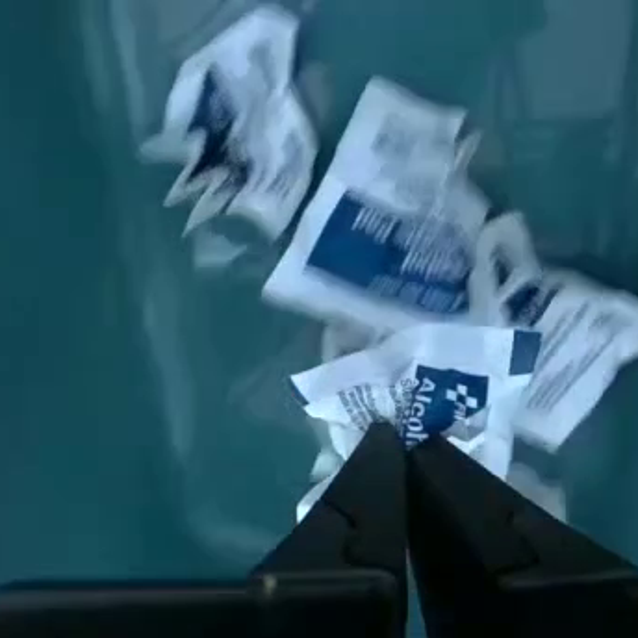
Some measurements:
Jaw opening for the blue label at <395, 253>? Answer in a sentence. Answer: It measures about 1.8 cm.
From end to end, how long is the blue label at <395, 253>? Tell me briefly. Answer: Probably 3.2 cm.
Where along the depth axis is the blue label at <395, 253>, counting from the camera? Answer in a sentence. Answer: The depth is 12.7 cm.
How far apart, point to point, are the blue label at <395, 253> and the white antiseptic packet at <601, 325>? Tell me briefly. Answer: About 4.8 cm apart.
